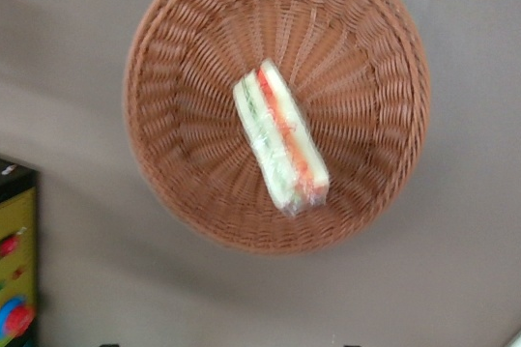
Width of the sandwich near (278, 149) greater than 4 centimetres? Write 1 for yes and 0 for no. 1
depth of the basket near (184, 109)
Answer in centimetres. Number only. 40.9
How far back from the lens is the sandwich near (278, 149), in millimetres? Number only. 324
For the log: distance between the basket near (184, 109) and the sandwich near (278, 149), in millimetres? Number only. 145
